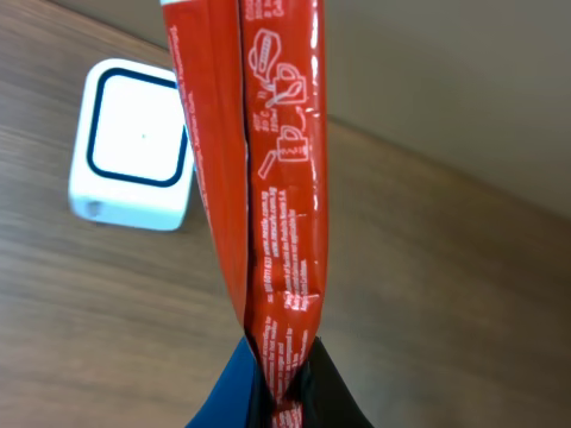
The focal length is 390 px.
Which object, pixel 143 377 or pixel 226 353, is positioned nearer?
pixel 143 377

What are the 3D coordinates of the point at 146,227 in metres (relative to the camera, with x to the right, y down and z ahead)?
(-0.128, 0.012, 0.354)

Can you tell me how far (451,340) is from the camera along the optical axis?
17.98 inches

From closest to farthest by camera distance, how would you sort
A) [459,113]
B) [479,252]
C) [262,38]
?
1. [262,38]
2. [459,113]
3. [479,252]

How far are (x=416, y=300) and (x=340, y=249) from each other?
113 millimetres

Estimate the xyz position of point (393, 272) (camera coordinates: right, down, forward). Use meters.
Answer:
(0.125, 0.068, 0.448)

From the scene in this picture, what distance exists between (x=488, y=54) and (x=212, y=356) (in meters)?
0.36

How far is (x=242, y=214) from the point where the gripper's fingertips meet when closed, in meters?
0.04

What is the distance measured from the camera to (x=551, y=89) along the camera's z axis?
351mm

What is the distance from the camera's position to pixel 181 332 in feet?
1.15

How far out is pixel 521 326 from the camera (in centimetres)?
50.2

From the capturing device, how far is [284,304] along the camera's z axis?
0.07 m

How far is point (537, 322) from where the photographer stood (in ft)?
1.68

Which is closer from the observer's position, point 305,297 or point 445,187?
point 305,297

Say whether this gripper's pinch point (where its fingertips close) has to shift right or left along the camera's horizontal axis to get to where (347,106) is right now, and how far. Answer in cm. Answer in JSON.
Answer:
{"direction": "right", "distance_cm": 7.1}

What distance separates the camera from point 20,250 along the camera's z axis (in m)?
0.32

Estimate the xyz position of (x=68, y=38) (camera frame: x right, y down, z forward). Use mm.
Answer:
(-214, -173, 374)

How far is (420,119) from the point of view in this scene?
432mm

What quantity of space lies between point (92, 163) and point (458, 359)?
441 millimetres

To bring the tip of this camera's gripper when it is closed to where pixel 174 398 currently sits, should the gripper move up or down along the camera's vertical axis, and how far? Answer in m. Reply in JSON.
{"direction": "down", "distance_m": 0.127}

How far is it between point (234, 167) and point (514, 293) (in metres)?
0.55

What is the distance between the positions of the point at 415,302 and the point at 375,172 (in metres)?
0.16

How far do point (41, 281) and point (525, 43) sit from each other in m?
0.45

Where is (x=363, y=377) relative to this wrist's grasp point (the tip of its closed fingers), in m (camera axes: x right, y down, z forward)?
(0.083, 0.137, 0.310)

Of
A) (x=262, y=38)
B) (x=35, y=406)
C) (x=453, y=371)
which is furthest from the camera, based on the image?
(x=453, y=371)

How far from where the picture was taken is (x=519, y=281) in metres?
0.52

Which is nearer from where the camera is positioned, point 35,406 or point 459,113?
point 35,406
